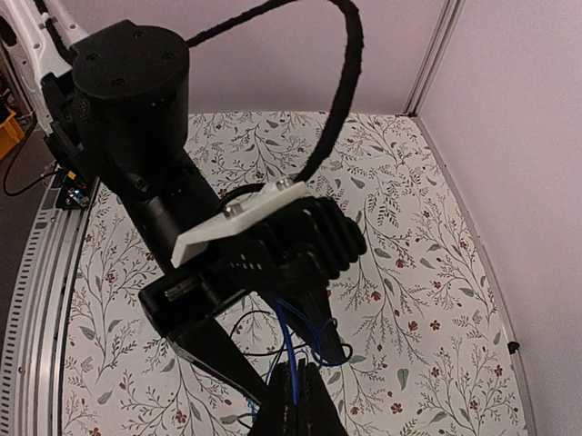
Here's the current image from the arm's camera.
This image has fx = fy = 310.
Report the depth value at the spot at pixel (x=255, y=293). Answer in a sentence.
It's 17.0 inches away.

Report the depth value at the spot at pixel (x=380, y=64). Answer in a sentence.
It's 25.8 inches away.

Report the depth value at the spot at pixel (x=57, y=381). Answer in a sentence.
It's 12.3 inches away.

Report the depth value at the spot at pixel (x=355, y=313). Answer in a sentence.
It's 16.9 inches away.

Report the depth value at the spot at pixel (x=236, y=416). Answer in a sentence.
It's 13.1 inches away.

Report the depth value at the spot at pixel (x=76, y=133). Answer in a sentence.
It's 6.8 inches away.

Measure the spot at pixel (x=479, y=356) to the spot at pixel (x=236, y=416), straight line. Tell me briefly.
roughly 14.7 inches

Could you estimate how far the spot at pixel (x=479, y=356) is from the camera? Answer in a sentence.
It's 15.6 inches away.

